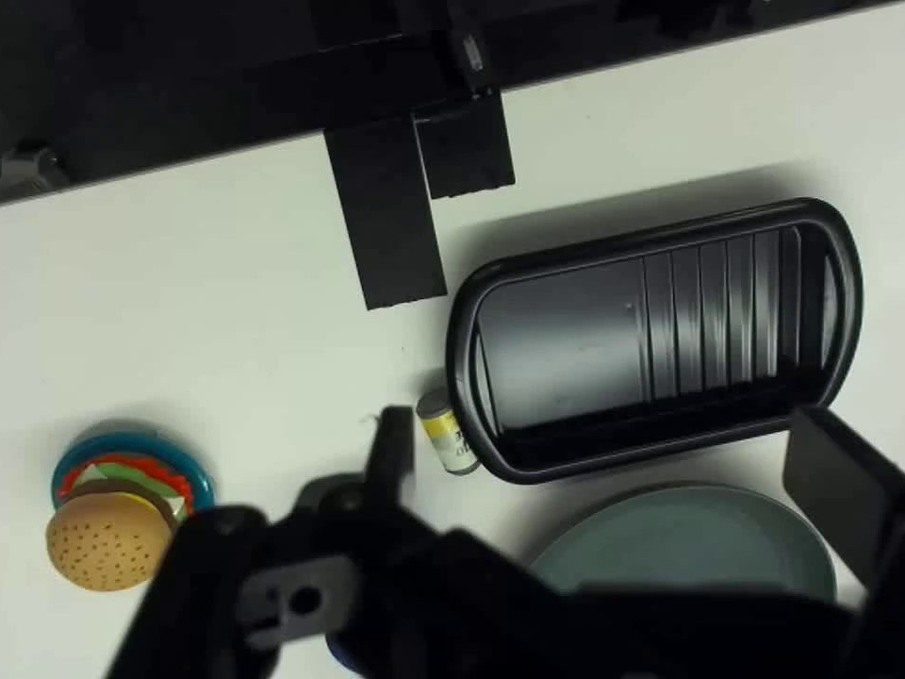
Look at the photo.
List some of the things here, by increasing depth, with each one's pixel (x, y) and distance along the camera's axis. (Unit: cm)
- toy hamburger: [119, 499]; 39.4 cm
- yellow battery: [434, 410]; 42.5 cm
- blue plate: [160, 449]; 43.4 cm
- black loaf pan: [583, 357]; 44.5 cm
- green plate: [715, 536]; 51.4 cm

